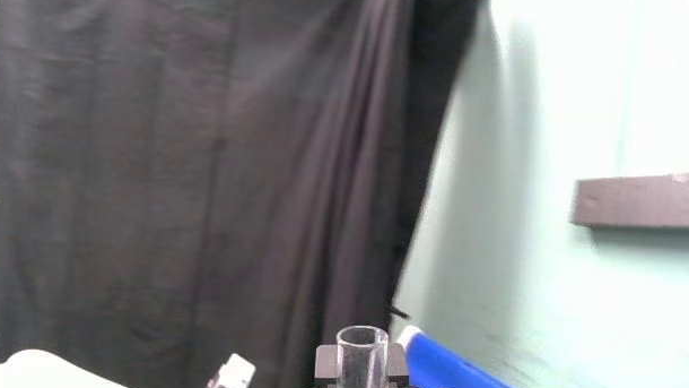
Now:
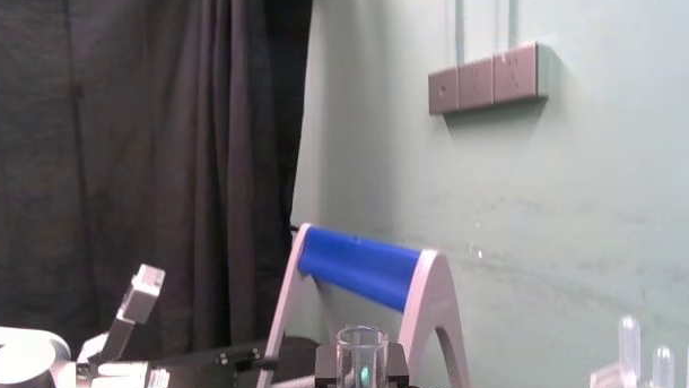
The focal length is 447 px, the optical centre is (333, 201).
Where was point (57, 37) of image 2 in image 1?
[214, 95]
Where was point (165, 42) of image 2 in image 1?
[306, 109]
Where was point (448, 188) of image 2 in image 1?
[584, 312]
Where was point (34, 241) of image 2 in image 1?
[154, 273]
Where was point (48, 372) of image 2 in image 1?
out of view
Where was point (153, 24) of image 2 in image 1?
[298, 92]
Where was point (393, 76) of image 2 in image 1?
[533, 173]
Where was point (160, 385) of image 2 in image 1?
out of view
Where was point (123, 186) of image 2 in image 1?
[241, 237]
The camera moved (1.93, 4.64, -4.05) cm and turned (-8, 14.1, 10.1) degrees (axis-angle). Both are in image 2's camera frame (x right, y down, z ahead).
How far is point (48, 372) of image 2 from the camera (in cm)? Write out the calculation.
Same point in image 1: out of view, so can't triangulate
Estimated depth ≈ 43.9 cm
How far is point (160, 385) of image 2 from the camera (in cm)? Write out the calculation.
Same point in image 1: out of view, so can't triangulate
Estimated depth ≈ 47.5 cm
